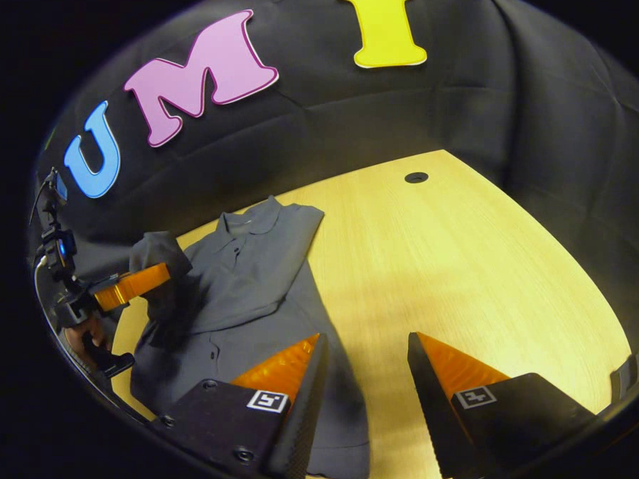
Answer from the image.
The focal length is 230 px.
**how far away is point 321,257 from the camera in this shot
Answer in a sentence.**
That's 37.1 cm.

**How far into the scene is point 406,408, counting from the camera? Answer in a sentence.**
Point 406,408 sits about 15.1 cm away.

**Check which of the tabletop at 473,263 and the grey polo shirt at 245,263 is farther from the camera. Tell me briefly.**
Farther: the grey polo shirt

**Point 494,303 is less than 30 cm from camera, true?**
Yes

**which one closer to camera, point 301,249 or point 451,258? Tell me briefly.**
Point 451,258, by the look of it.

**Point 423,92 — depth? Tell me briefly.**
Close to 37.9 cm.

